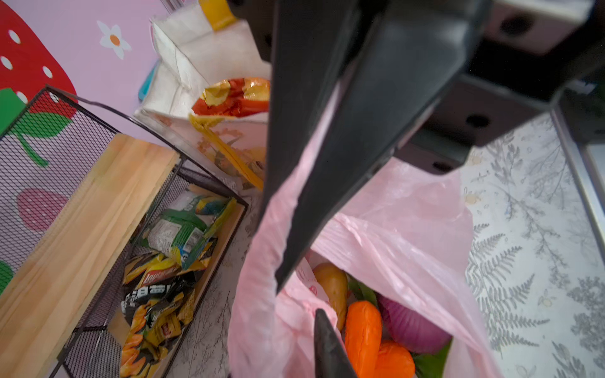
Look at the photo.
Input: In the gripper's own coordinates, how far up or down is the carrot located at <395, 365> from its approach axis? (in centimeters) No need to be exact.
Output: Down 15 cm
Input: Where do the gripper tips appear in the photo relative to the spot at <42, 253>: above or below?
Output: Below
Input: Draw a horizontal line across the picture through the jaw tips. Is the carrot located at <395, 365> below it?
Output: Yep
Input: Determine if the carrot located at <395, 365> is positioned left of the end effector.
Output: Nope
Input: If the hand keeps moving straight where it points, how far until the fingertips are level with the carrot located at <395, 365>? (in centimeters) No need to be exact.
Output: 6 cm
